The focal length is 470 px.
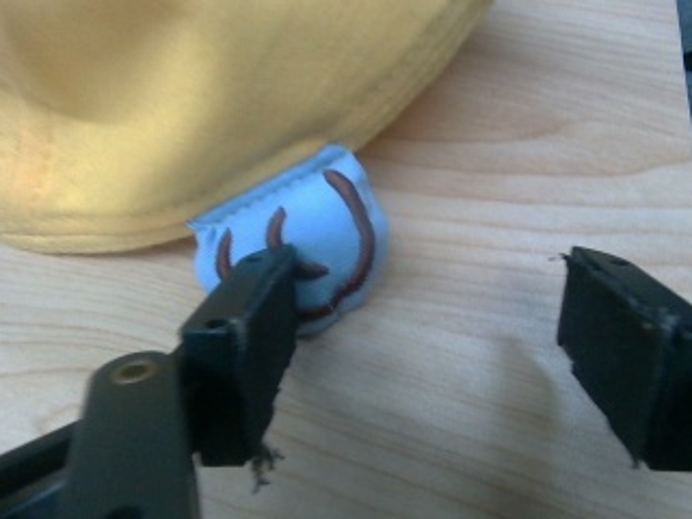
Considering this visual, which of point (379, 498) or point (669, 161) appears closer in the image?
point (379, 498)

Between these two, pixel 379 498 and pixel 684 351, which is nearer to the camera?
pixel 684 351

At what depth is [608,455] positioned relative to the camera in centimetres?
9.9

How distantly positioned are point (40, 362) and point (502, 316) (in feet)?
0.362

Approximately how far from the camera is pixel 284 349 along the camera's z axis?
0.087m

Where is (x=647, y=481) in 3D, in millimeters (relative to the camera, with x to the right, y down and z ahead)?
(65, 48, 96)

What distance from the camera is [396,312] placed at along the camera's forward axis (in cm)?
11.8

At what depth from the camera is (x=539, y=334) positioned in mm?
113

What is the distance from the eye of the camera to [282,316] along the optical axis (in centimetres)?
8.6

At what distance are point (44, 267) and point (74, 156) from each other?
3.3cm

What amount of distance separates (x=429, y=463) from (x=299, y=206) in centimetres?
6.4

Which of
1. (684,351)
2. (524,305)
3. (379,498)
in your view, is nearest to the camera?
(684,351)

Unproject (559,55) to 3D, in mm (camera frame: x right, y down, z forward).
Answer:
(79, -76, 168)

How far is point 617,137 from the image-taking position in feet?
0.481

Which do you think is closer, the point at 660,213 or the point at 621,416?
the point at 621,416

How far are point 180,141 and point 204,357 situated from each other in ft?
0.184

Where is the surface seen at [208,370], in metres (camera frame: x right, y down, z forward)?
(-0.019, 0.016, 0.069)

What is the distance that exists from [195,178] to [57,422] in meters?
0.061

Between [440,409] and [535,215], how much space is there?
0.207 feet

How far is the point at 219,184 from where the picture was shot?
0.370 feet

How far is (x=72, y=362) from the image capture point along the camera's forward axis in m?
0.113

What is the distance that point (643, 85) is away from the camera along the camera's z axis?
159 millimetres

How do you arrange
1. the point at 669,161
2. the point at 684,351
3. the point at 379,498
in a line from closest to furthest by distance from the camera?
the point at 684,351 → the point at 379,498 → the point at 669,161
